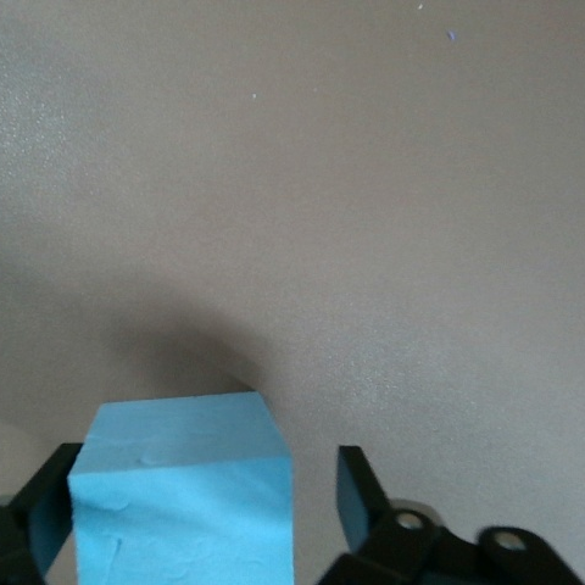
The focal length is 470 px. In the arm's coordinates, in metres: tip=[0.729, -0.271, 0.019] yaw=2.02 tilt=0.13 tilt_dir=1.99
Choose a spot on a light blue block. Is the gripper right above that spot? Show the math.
Light blue block: at (180, 482)
Where the gripper would land: (210, 476)
Error right in the picture ≈ -0.010 m
Error up in the picture ≈ 0.016 m
Picture right, in the arm's axes = (cos(yaw), sin(yaw)) = (cos(2.02), sin(2.02)) = (-0.434, 0.901)
Picture up, in the arm's axes = (-sin(yaw), cos(yaw)) = (-0.901, -0.434)
Move = error right · picture right + error up · picture up = -0.010 · (-0.434, 0.901) + 0.016 · (-0.901, -0.434) = (-0.010, -0.016) m
New position = tip + move = (0.729, -0.271) + (-0.010, -0.016) = (0.719, -0.287) m
Length of the move = √((-0.010)² + (-0.016)²) = 0.019 m
Lined up (within 0.02 m)? 0.019 < 0.02, so yes
